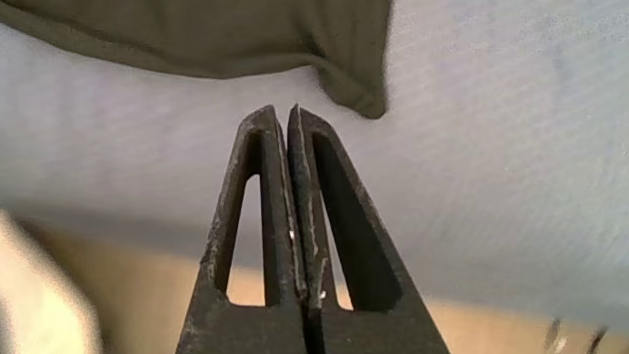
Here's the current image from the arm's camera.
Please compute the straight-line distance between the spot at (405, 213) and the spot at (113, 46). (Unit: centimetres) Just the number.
18.4
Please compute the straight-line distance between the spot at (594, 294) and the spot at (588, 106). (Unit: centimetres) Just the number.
12.3
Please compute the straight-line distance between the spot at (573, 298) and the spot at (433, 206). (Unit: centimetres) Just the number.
12.3
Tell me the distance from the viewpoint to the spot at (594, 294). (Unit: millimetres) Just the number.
389
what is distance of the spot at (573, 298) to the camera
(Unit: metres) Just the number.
0.391
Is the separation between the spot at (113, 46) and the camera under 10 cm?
Nope.
